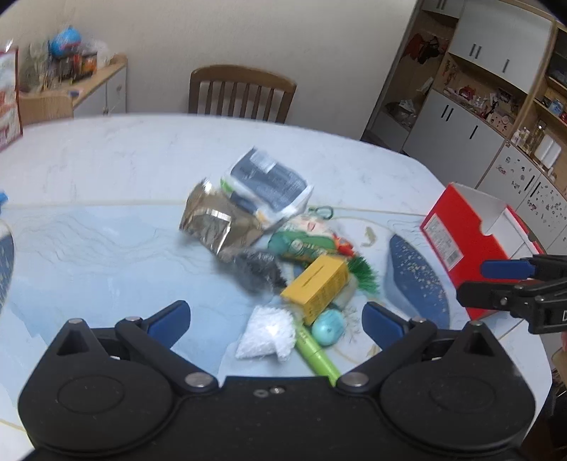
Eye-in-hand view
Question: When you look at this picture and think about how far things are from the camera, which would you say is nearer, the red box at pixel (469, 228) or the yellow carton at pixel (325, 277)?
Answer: the yellow carton

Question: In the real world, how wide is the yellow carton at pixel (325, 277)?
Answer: 1.6 inches

